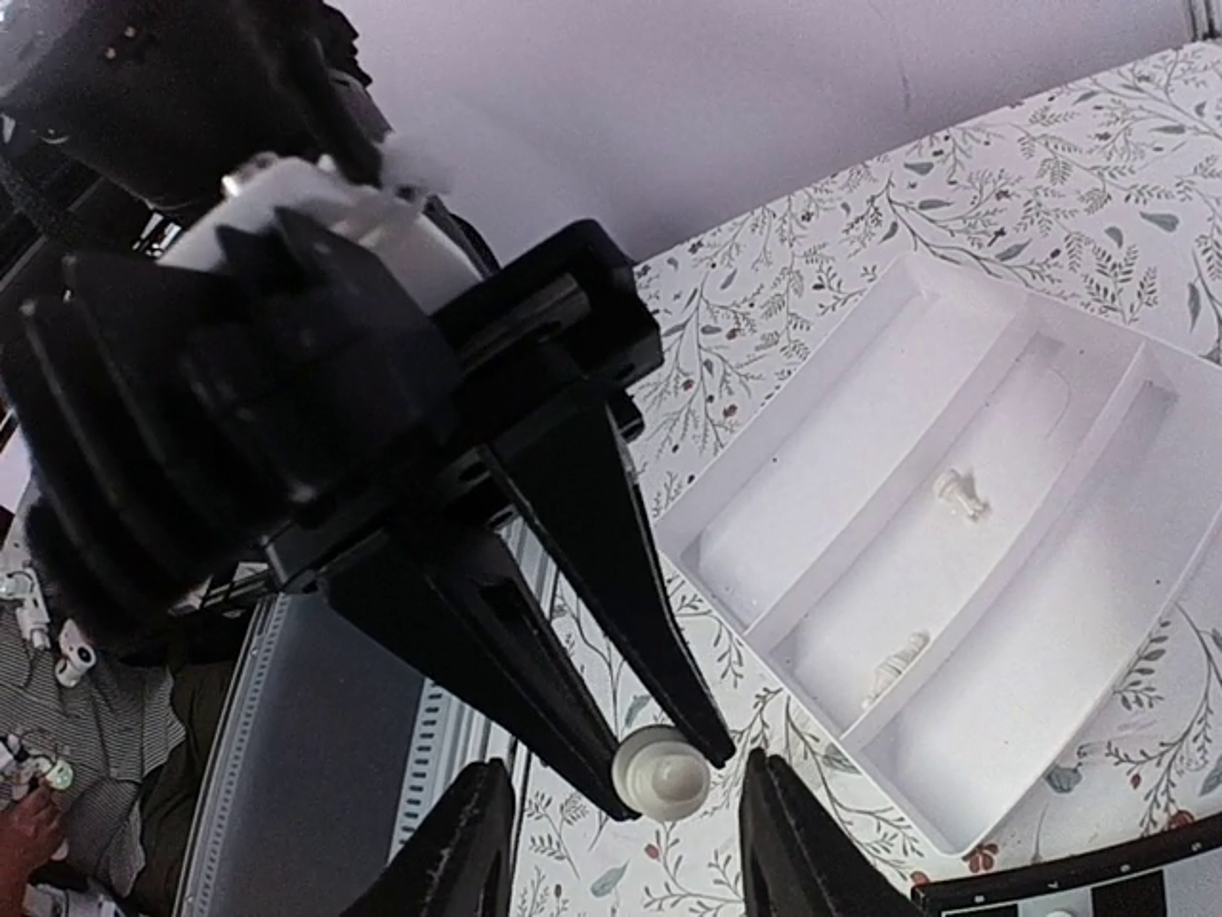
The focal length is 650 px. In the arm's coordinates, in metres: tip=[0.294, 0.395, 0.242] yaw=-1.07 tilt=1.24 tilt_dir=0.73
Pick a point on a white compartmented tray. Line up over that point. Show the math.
White compartmented tray: pixel (1079, 562)
Where the gripper would land: (696, 807)
Offset right in the image: about 0.117 m
Offset up in the image: about 0.108 m
Image right, in the arm's axes = (cos(yaw), sin(yaw)) = (cos(-1.07), sin(-1.07)) = (0.480, -0.877)
Image up, in the arm's axes = (-sin(yaw), cos(yaw)) = (0.877, 0.480)
Move = offset right * image right + offset up * image up = 0.117 * (0.480, -0.877) + 0.108 * (0.877, 0.480) = (0.151, -0.051) m
Target = tip + move = (0.294, 0.395) + (0.151, -0.051) = (0.445, 0.344) m
Length of the move = sqrt(0.151^2 + (-0.051)^2) = 0.159 m
Lined up already (within 0.02 m)? 0.159 >= 0.02, so no
